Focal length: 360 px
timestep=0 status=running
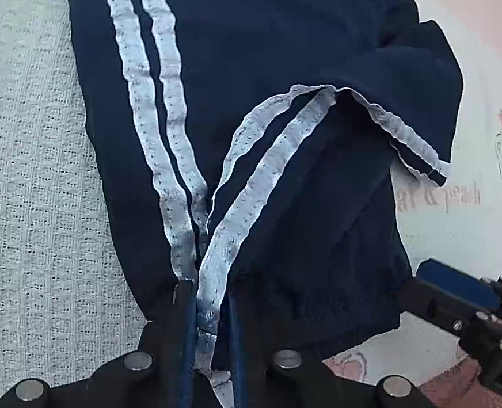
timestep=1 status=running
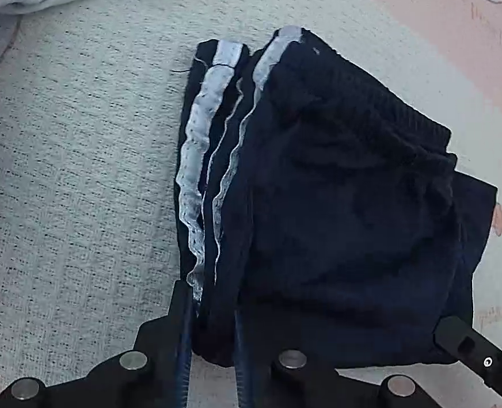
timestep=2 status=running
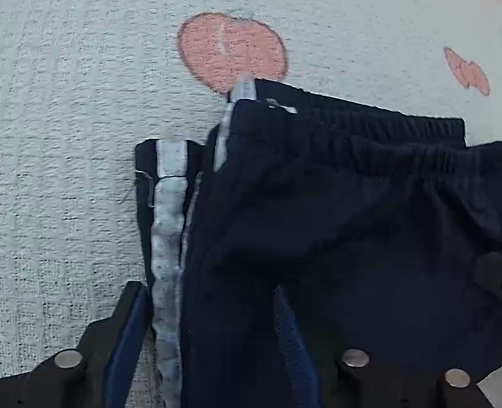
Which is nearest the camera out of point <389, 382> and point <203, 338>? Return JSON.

{"answer": "point <389, 382>"}

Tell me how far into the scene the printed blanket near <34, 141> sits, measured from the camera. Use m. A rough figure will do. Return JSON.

{"answer_m": 0.13}

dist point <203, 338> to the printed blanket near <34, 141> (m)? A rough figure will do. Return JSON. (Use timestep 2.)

{"answer_m": 0.10}

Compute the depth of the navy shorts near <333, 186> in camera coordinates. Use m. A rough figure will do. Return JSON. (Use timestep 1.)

{"answer_m": 0.15}

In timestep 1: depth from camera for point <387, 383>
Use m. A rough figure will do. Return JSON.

{"answer_m": 0.07}

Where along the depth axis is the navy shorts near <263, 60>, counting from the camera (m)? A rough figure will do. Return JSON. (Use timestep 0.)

{"answer_m": 0.17}

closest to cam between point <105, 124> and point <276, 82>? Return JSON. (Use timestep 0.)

{"answer": "point <105, 124>"}

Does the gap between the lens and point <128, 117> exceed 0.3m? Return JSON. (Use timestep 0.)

{"answer": false}

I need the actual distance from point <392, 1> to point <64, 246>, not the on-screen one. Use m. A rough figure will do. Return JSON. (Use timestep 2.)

{"answer_m": 0.28}

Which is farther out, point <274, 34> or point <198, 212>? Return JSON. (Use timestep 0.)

{"answer": "point <274, 34>"}

